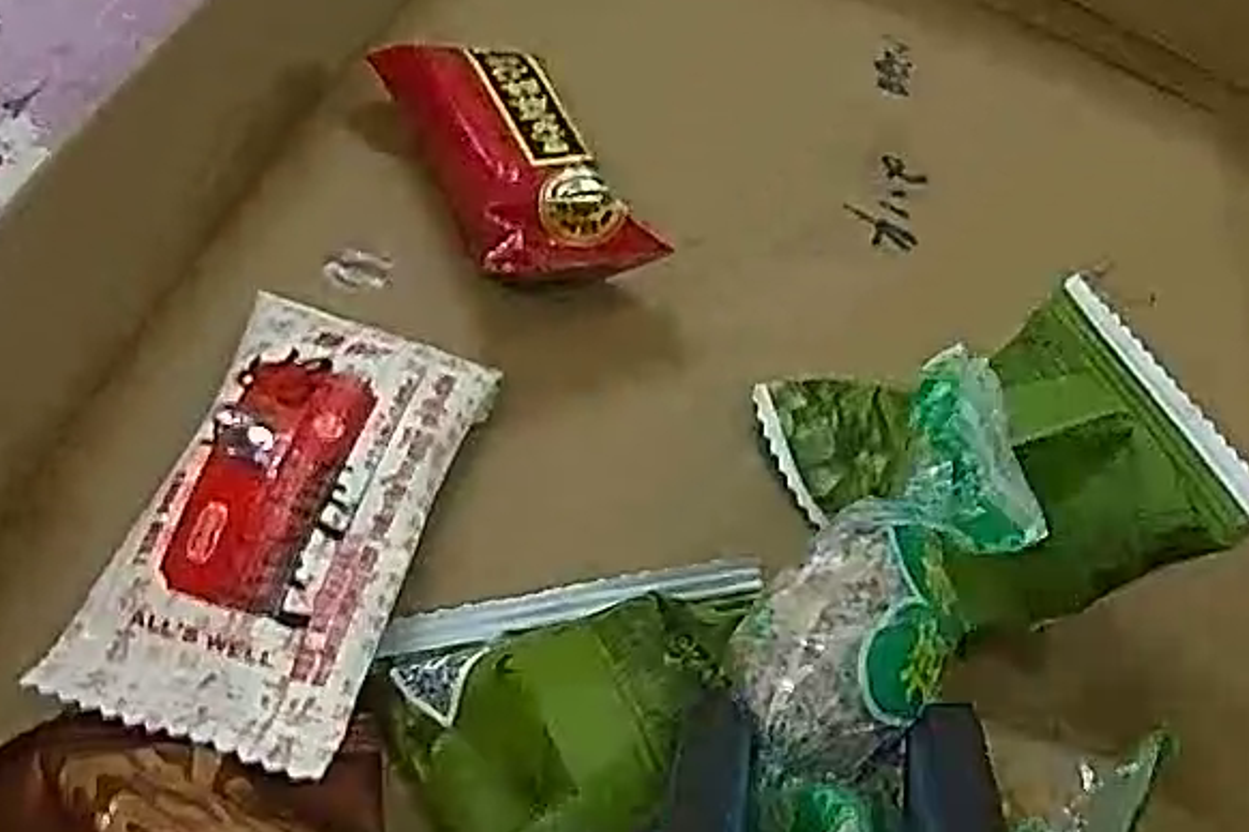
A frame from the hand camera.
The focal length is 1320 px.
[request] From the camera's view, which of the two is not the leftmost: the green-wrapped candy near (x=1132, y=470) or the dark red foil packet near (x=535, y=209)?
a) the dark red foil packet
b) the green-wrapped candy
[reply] b
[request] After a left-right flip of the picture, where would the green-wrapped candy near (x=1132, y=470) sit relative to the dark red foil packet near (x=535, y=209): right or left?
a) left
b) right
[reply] a
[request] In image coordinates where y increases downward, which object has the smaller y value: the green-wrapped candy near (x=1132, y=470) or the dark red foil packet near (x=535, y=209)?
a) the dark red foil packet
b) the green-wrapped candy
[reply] a
